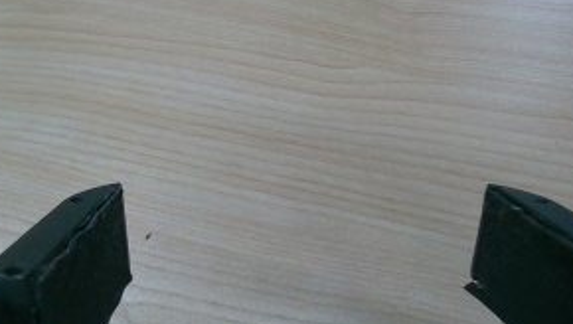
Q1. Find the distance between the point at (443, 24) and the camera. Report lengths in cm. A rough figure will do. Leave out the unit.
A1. 22

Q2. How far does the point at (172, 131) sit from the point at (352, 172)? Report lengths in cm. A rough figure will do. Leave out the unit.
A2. 7

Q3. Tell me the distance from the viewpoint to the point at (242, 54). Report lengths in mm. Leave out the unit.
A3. 202

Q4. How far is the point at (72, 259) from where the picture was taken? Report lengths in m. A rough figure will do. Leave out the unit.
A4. 0.07

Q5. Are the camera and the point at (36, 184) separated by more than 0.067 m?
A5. Yes.

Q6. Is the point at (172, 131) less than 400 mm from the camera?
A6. Yes.

